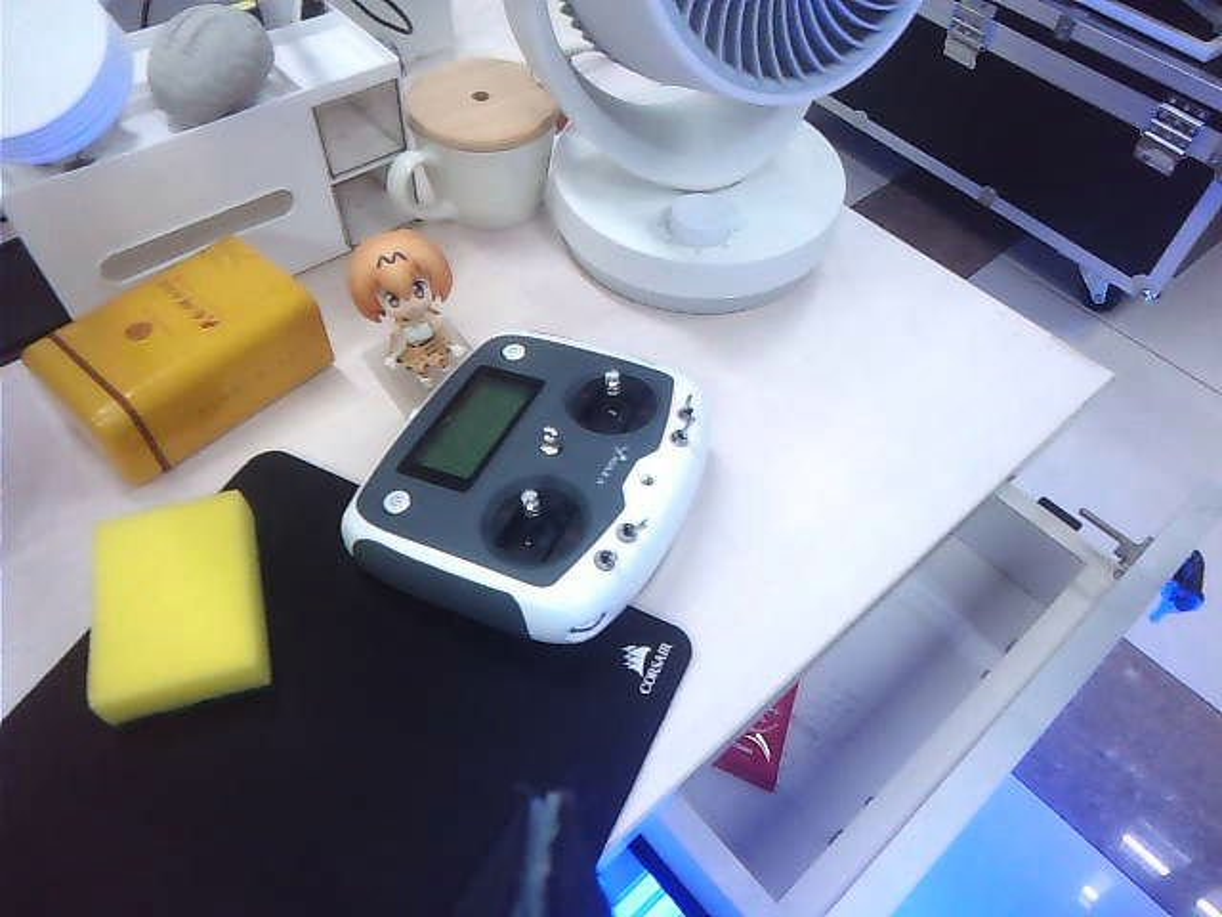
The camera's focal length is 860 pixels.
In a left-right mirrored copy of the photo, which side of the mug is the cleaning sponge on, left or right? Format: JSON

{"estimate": "right"}

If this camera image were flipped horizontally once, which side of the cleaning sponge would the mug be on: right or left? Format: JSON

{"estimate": "left"}

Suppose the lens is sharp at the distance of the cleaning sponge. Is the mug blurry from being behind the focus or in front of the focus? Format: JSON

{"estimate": "behind the focus"}

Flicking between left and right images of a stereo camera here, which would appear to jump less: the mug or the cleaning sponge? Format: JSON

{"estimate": "the mug"}

